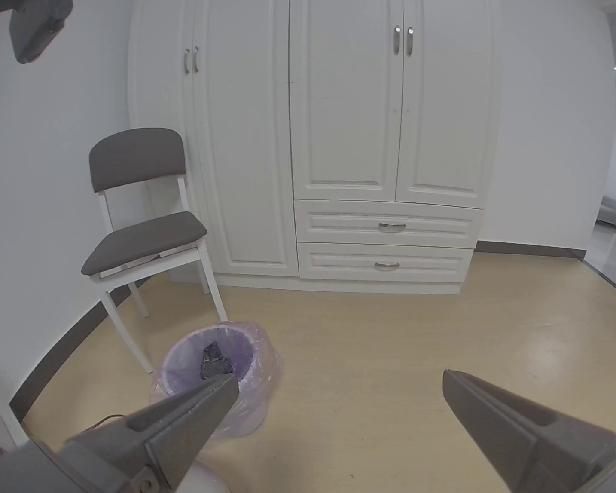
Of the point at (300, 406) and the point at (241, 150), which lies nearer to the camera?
point at (300, 406)
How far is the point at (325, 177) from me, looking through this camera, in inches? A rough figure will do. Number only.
33
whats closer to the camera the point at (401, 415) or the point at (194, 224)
point at (401, 415)
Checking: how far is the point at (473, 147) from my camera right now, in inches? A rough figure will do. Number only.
26
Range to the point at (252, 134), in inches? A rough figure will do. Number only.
32
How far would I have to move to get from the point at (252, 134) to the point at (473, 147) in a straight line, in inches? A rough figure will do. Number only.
33
